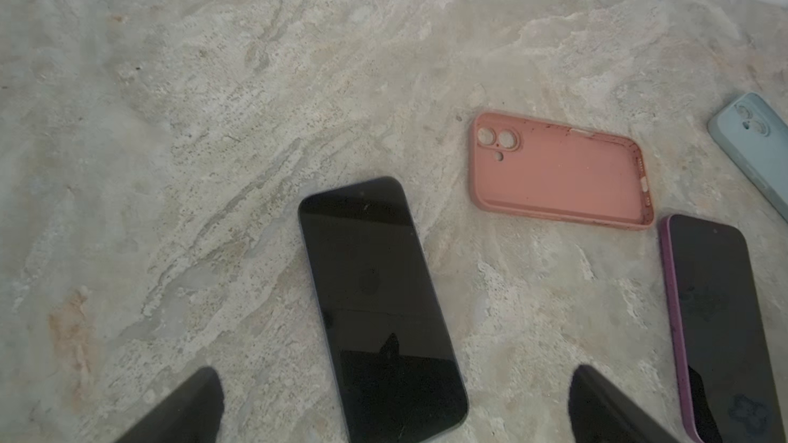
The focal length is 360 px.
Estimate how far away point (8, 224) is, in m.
0.20
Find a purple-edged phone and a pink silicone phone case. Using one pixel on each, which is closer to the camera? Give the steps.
Purple-edged phone: at (723, 363), depth ≈ 24.9 cm
Pink silicone phone case: at (570, 174), depth ≈ 28.6 cm
Comparison: 24.9 < 28.6
Closer: purple-edged phone
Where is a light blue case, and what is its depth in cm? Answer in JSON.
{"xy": [762, 145], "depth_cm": 33.8}
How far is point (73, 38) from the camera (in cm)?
24.9
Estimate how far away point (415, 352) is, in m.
0.21
